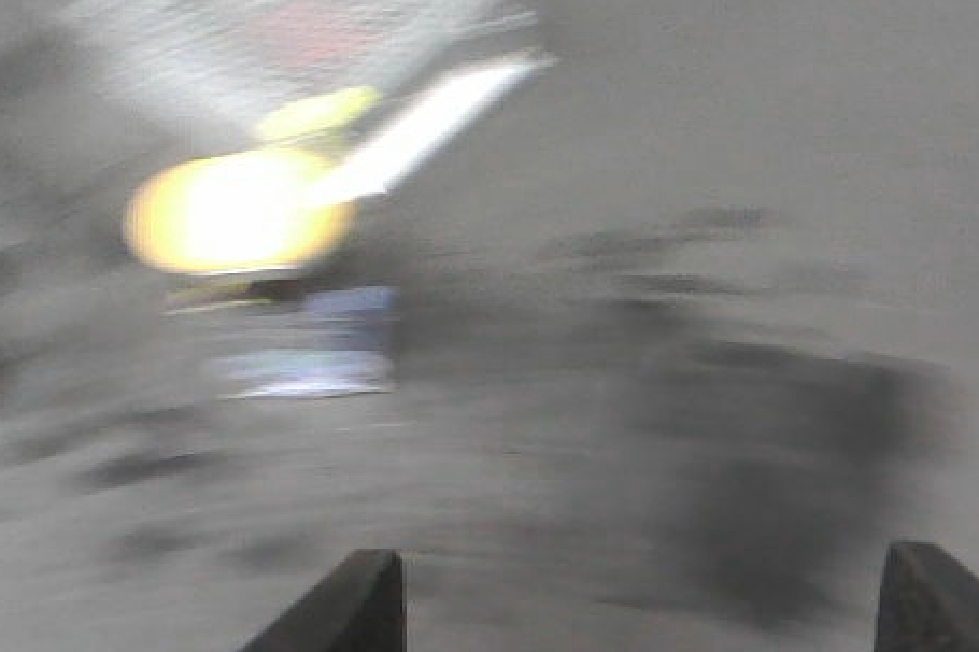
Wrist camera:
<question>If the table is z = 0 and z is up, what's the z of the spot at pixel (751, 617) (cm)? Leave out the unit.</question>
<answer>0.0</answer>
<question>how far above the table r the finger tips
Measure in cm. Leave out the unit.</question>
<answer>17.3</answer>
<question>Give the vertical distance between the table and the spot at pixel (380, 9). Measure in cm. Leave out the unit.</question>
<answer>3.8</answer>
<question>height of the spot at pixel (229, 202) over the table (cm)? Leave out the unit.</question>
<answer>7.5</answer>
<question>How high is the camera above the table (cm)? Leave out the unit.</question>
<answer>29.1</answer>
